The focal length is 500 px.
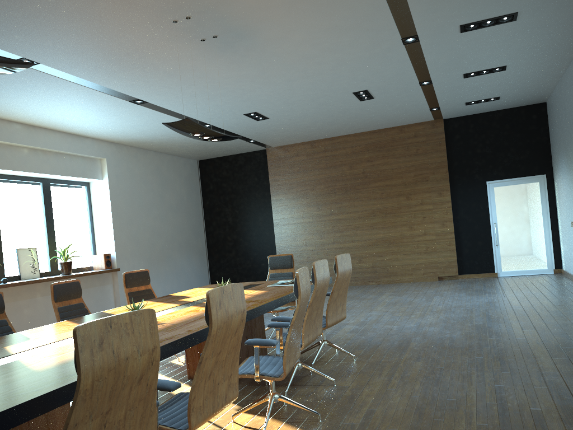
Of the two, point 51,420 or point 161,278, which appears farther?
point 161,278

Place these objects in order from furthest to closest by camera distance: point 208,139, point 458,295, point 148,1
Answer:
point 458,295, point 208,139, point 148,1

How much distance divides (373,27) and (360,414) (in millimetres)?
4392

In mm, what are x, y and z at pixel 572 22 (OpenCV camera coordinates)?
(3635, -2732, 6295)

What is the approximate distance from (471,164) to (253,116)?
204 inches

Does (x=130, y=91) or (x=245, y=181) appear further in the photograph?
(x=245, y=181)

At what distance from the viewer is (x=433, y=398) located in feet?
12.6

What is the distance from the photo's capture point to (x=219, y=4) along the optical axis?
4.91 m

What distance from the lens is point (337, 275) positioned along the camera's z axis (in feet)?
16.5

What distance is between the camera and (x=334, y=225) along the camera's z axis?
12353mm

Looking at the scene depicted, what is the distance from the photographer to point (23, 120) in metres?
8.23

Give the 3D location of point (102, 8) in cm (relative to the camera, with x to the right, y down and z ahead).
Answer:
(-177, -220, 475)

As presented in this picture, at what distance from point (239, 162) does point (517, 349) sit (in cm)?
958

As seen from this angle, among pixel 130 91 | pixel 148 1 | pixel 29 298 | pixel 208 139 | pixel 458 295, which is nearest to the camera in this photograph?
pixel 148 1

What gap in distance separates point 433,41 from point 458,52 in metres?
0.75

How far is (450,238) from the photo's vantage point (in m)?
11.4

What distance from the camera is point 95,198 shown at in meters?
10.4

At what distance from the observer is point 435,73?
7882 millimetres

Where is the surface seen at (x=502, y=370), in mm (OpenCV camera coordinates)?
(1905, 1171, 4367)

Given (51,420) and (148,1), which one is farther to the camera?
(148,1)

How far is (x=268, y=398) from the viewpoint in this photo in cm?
367

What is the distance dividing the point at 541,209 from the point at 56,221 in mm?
10094

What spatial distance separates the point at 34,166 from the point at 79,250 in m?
1.71
